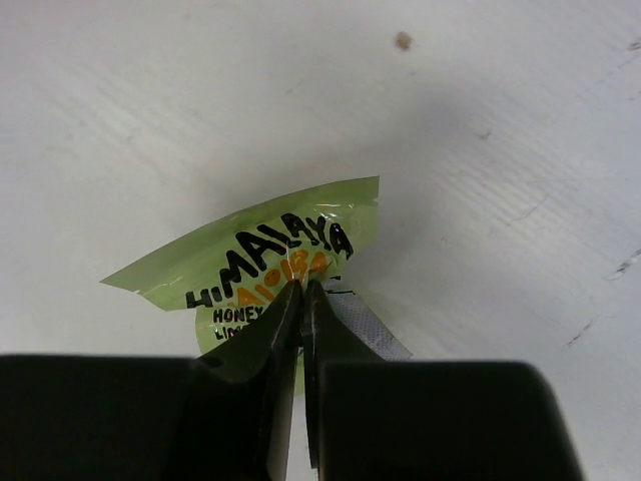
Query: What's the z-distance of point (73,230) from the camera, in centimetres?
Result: 18.8 cm.
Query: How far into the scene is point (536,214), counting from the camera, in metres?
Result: Estimated at 0.141 m.
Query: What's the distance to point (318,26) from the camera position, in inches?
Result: Roughly 5.6 in.
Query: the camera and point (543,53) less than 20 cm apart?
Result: yes
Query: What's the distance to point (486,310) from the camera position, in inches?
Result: It's 6.1 in away.
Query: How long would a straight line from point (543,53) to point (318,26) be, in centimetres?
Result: Approximately 7.7 cm.
